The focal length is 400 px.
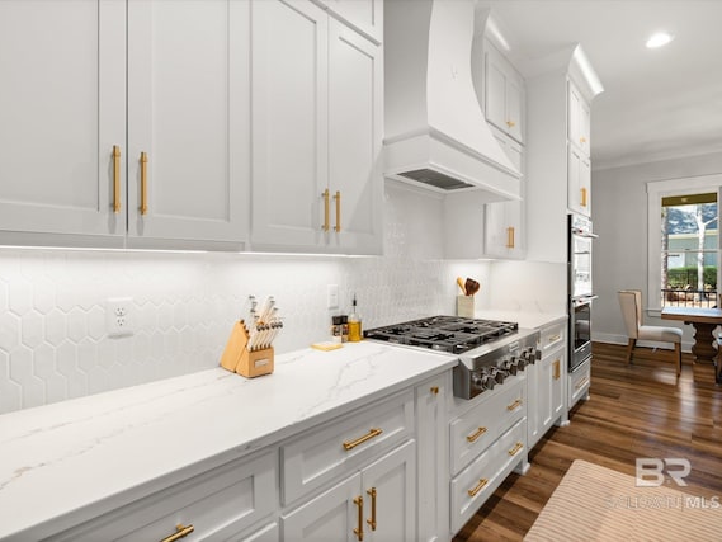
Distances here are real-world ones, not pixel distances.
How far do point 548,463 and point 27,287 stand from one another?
2.87 meters

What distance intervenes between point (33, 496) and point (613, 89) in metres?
4.66

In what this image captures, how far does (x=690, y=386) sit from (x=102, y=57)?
17.8ft

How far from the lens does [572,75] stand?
3.23 meters

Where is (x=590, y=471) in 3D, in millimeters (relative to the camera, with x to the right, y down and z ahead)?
(1431, 1250, 2498)

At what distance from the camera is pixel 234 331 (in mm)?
1491

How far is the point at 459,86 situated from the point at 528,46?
126 centimetres

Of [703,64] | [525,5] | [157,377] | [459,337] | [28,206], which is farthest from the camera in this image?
[703,64]

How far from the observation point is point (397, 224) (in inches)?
96.3

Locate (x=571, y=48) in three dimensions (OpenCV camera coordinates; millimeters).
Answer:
(1545, -1631, 2938)

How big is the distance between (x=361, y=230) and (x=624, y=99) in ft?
12.2

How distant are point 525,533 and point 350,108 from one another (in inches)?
83.6

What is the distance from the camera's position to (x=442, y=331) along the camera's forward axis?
7.00 ft

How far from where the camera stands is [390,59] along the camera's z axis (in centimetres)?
200

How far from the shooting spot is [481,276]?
3352 mm

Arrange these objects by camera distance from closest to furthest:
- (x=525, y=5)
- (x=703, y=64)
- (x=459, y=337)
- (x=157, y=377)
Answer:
(x=157, y=377)
(x=459, y=337)
(x=525, y=5)
(x=703, y=64)

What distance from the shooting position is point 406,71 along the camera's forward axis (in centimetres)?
191

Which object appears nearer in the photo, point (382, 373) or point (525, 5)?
point (382, 373)

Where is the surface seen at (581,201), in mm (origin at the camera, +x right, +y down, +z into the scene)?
(1961, -621, 3560)

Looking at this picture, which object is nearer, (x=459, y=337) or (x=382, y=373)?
(x=382, y=373)

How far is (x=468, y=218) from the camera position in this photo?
106 inches

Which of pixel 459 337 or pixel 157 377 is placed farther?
pixel 459 337

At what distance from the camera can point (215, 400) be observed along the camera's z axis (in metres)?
1.18
